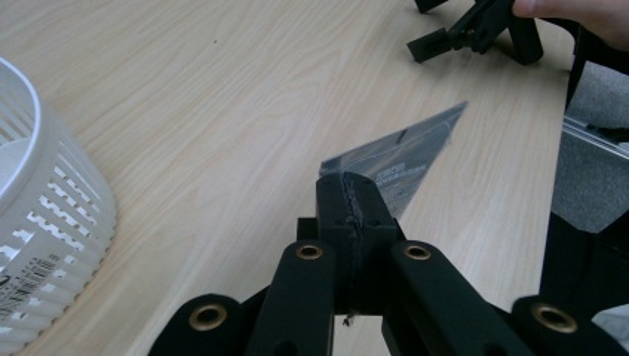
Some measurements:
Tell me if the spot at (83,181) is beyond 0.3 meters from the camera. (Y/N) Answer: N.
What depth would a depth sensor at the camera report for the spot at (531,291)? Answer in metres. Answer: ~0.234 meters.
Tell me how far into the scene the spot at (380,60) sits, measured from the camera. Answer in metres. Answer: ~0.348 meters.
